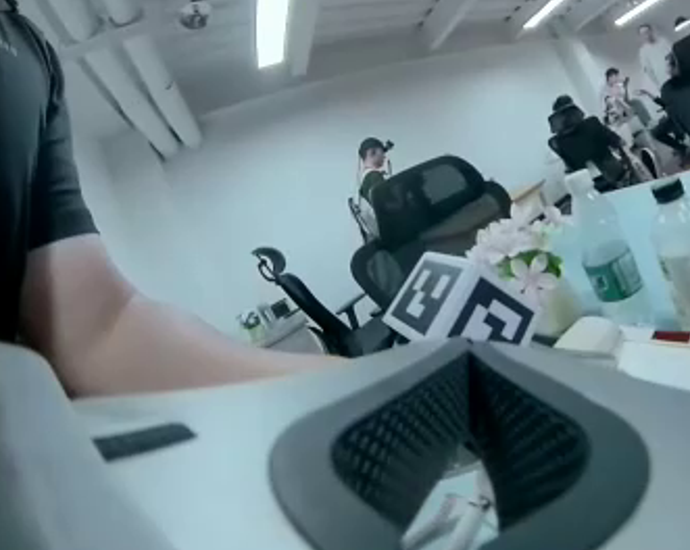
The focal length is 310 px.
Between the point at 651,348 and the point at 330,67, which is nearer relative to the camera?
the point at 651,348

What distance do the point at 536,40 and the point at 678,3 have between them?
8.581ft

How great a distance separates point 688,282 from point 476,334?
208mm

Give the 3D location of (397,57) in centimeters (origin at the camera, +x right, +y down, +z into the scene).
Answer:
(41.7, -235.7, 293.7)

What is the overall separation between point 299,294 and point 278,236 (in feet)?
4.525

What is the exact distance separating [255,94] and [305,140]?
0.674m

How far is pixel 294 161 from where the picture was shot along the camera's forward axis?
115.64 inches

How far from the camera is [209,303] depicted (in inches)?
116.59

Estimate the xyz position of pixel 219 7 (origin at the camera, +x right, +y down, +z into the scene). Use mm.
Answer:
(-1153, -1888, 1981)

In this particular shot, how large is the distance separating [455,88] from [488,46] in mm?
931

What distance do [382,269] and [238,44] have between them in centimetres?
286.4

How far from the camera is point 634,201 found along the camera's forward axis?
0.566 metres

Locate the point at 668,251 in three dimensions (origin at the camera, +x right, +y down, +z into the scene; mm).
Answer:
(273, -1, 182)

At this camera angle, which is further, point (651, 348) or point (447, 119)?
point (447, 119)

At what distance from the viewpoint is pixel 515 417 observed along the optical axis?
0.083 m

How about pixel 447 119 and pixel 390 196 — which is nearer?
pixel 390 196

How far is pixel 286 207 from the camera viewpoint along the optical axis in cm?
296.1

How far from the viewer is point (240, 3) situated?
2004mm

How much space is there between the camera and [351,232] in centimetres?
300.7

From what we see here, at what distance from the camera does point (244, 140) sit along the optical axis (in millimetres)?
2893

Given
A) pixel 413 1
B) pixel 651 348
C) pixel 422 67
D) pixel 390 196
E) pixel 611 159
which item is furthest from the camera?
pixel 422 67

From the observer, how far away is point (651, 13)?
2.134 meters

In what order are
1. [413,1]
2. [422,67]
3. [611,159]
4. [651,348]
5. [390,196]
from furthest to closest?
1. [422,67]
2. [413,1]
3. [611,159]
4. [390,196]
5. [651,348]
